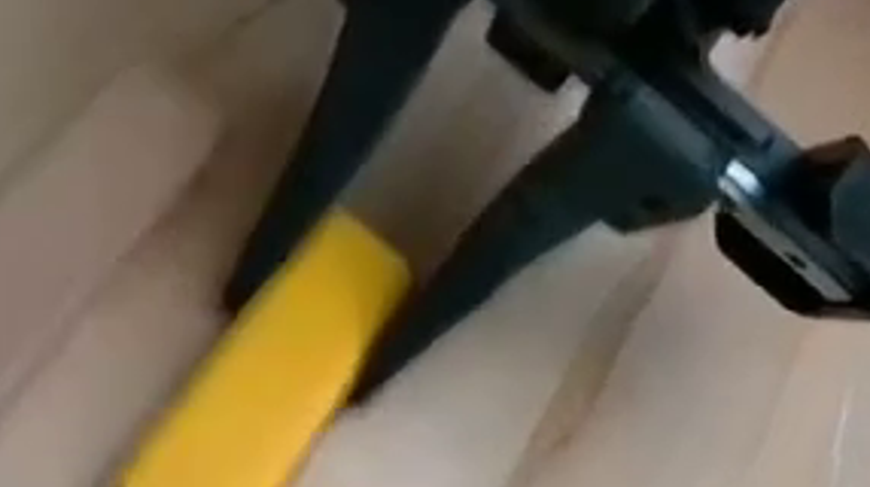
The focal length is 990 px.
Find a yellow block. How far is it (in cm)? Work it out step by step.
Pixel: (205, 479)
Edges: (215, 351), (322, 431)
Span in the image = √((322 - 215)² + (431 - 351)²) = 134 px
Actual span ≈ 2.5 cm
Depth = focal length · actual span / span in the image = 990 · 2.5 / 134 = 18.5 cm
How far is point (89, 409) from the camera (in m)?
0.179
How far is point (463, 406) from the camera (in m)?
0.217
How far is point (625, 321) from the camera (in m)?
0.248
